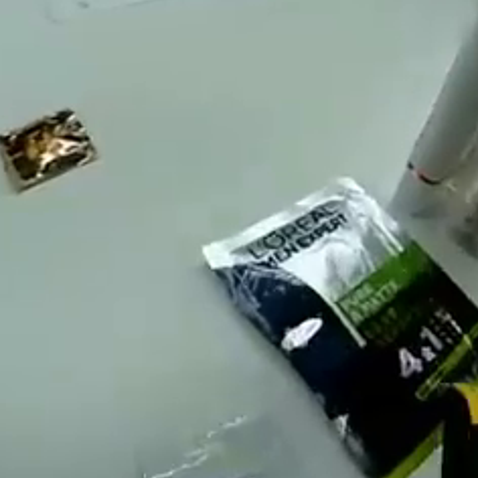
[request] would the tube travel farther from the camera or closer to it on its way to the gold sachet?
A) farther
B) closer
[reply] A
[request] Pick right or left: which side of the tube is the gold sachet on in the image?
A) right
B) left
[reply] B
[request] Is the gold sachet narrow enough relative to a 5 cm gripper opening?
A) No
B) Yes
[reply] A
